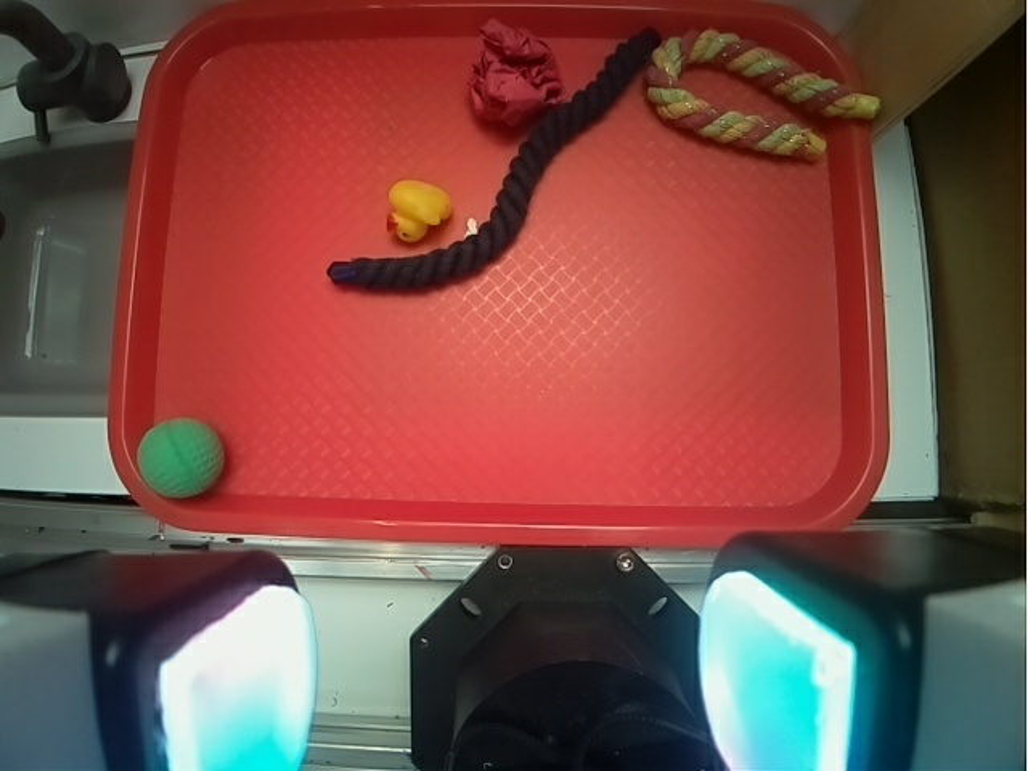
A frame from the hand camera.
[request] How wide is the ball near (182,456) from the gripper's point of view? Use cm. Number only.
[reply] 5
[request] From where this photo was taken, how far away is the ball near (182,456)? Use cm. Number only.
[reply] 27
